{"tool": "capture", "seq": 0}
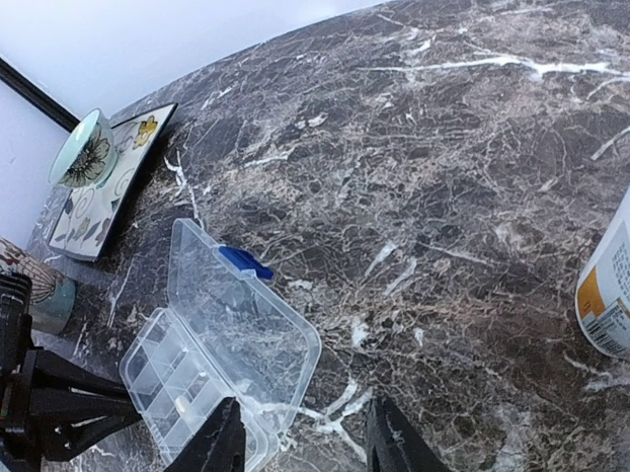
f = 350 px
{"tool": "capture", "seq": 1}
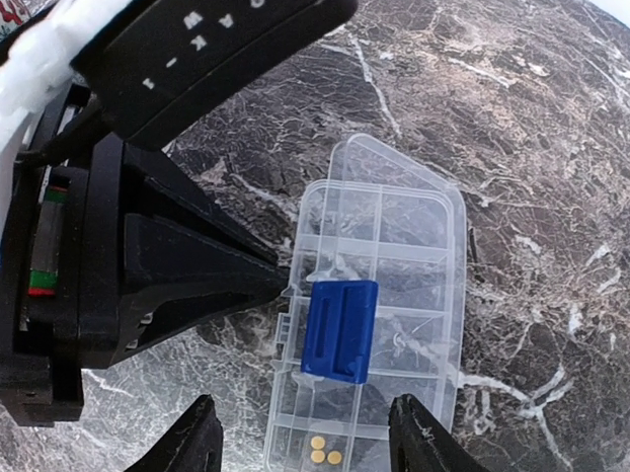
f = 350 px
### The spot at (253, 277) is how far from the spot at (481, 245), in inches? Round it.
Approx. 4 inches.

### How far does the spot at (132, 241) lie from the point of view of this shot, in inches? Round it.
Approx. 3 inches.

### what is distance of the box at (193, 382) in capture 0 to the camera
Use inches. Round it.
Approx. 8 inches.

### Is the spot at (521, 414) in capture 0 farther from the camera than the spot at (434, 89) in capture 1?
Nope.

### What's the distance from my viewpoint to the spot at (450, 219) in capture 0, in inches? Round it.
Approx. 7 inches.

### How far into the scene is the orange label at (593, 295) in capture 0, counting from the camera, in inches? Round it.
Approx. 4 inches.

